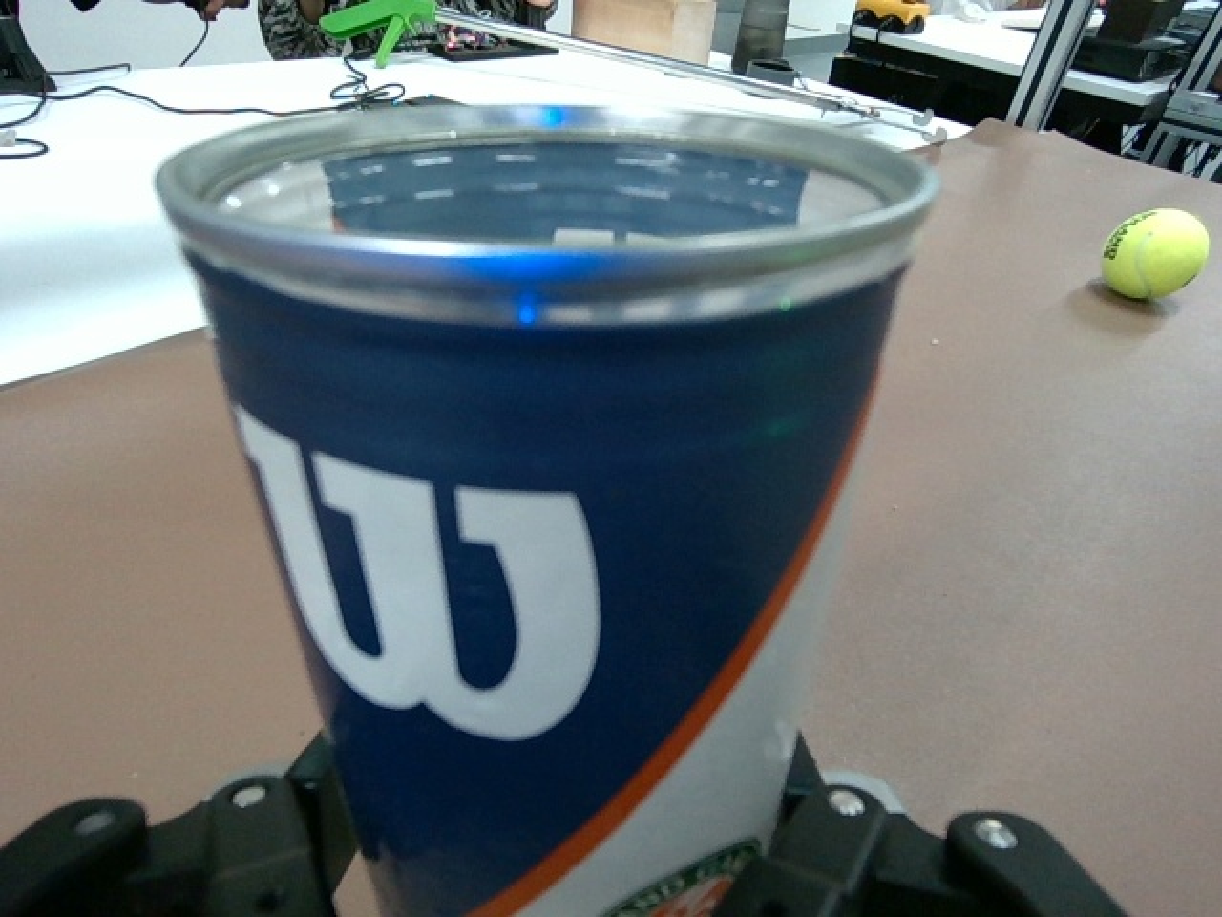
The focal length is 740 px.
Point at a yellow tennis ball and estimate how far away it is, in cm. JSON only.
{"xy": [1156, 249], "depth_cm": 56.2}
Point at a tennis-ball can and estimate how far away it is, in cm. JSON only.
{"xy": [548, 354], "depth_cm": 6.2}
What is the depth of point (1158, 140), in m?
1.485
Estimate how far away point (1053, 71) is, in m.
0.944
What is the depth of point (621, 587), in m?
0.075
